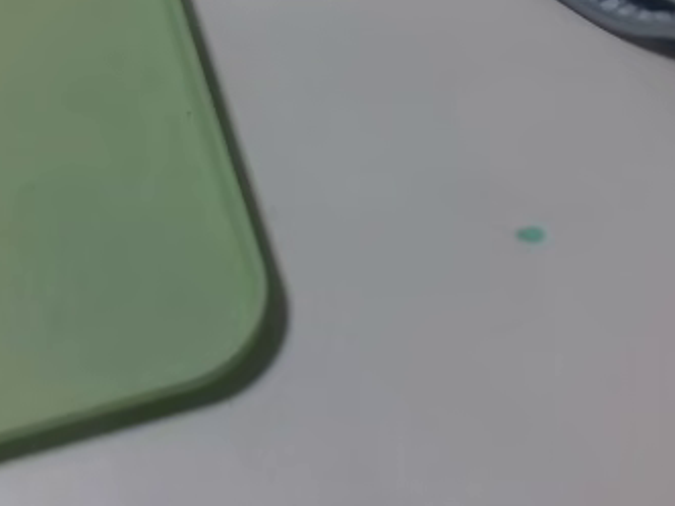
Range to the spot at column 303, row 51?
44.5 cm
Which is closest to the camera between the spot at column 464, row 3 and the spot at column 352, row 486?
The spot at column 352, row 486
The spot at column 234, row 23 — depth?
45.1 cm
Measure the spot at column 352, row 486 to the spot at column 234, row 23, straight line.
18.3 cm
